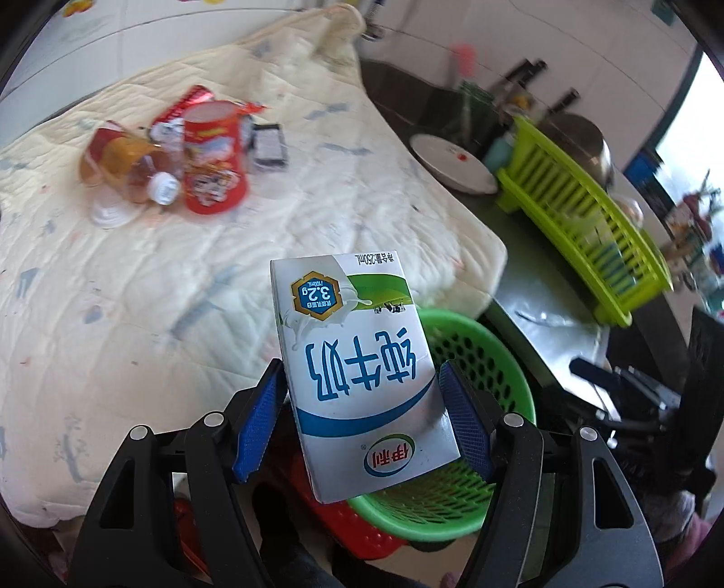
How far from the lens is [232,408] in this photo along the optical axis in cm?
7.7

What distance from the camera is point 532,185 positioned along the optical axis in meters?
0.40

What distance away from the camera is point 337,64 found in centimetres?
39.7

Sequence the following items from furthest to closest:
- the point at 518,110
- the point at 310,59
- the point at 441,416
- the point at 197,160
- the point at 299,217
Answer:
the point at 518,110, the point at 310,59, the point at 299,217, the point at 197,160, the point at 441,416

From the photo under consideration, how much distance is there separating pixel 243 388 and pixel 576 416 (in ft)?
0.78

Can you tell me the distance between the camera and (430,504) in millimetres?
278

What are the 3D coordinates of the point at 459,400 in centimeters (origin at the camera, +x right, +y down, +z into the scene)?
(3.4, 3.8, 9.0)

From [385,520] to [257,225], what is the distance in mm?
319

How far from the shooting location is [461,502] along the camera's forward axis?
0.839ft

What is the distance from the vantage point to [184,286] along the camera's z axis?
0.21 metres

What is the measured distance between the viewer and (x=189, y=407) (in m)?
0.17

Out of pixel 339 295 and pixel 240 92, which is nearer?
pixel 339 295

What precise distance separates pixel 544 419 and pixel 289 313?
0.42 m

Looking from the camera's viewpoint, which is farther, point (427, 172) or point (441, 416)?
point (427, 172)

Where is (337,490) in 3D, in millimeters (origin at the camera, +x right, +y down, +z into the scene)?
(-10, 73, 83)

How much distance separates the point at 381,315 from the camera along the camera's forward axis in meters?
0.12

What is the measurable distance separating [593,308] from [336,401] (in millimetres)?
565

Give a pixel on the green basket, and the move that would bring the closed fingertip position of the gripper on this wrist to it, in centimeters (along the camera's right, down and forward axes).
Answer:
[492,362], offset (17.3, 5.9, 21.0)

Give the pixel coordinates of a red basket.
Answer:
(357, 529)
